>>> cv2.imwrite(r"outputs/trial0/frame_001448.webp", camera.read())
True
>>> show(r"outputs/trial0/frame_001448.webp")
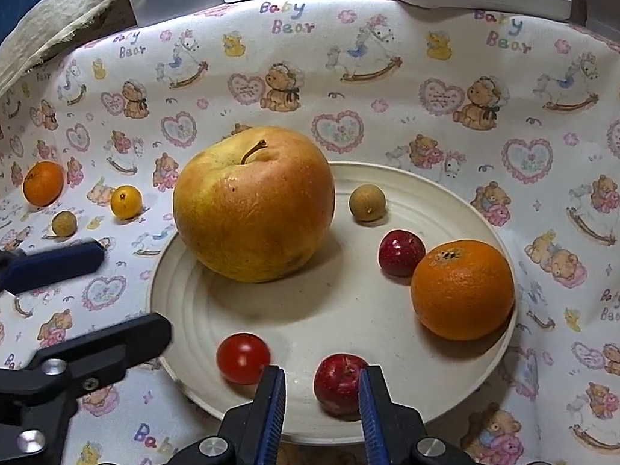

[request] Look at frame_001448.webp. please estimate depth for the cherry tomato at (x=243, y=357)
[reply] roughly 0.151 meters
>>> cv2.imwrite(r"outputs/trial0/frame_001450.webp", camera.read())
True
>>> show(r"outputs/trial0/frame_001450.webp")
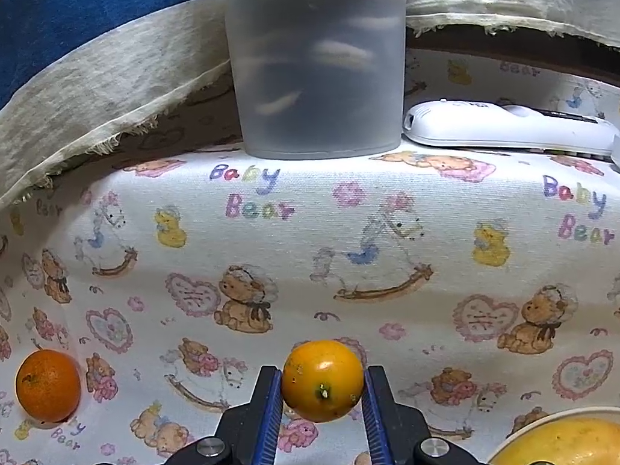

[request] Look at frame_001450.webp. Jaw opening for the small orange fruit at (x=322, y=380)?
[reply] roughly 0.025 meters
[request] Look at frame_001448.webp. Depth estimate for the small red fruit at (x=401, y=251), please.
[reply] roughly 0.194 meters
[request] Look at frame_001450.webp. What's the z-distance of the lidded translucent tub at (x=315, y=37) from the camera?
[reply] roughly 0.117 meters
